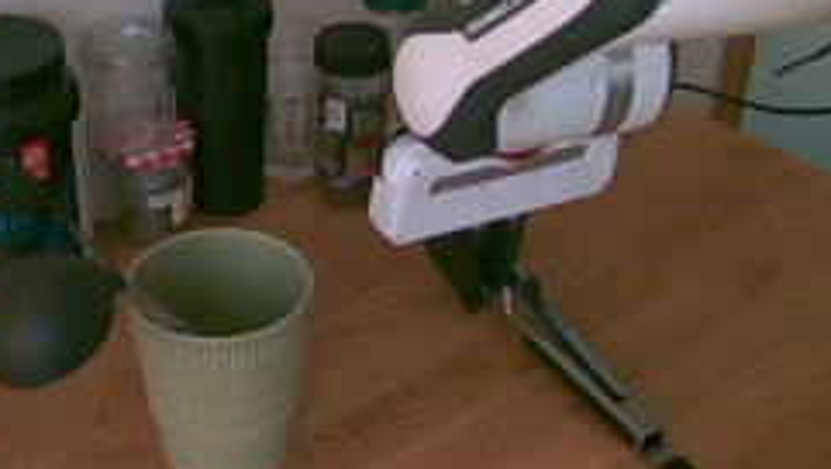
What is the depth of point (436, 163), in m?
0.968
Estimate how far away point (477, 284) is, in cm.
106.4
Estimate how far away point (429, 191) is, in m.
0.983
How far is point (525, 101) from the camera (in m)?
0.810
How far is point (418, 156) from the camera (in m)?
0.962
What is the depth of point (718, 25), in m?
0.668
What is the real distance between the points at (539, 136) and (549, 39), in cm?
12.7
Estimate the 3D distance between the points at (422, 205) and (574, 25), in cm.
30.4
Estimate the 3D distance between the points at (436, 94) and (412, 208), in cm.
18.4
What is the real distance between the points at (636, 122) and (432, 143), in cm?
13.3
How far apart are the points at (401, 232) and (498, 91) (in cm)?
24.0
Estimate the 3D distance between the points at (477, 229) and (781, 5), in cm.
41.8
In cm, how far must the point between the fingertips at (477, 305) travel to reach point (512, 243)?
6.9
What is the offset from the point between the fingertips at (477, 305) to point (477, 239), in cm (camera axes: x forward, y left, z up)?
-5.7, 1.0, 5.6
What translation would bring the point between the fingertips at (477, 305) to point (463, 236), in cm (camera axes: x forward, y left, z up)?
-5.4, 2.0, 5.9
